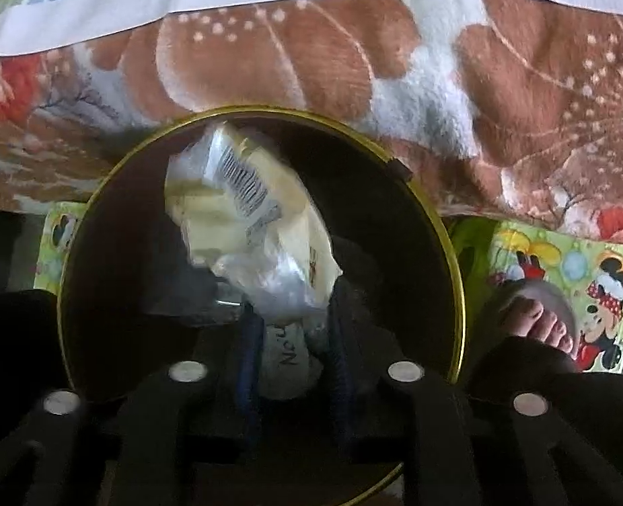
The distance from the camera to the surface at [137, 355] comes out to 29.5 cm.
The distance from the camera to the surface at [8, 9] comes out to 22.2 cm.
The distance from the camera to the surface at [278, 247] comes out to 10.7 cm.
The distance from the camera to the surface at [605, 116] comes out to 17.3 cm.
